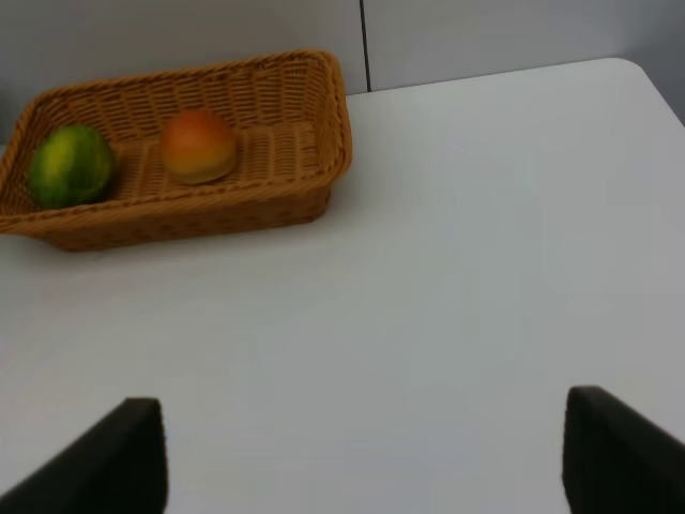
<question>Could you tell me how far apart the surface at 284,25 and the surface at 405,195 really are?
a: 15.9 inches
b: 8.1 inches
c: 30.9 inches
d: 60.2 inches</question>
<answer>b</answer>
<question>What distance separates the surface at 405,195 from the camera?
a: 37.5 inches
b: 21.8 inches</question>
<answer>b</answer>
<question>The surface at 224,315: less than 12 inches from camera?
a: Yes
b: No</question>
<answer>b</answer>
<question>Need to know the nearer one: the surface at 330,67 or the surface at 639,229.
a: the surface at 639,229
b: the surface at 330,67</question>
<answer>a</answer>
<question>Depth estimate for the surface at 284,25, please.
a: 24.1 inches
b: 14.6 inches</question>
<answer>a</answer>
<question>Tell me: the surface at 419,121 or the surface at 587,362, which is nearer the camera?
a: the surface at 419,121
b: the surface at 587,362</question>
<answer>b</answer>
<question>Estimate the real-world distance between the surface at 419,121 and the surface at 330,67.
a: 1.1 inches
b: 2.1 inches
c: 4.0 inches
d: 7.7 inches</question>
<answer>c</answer>
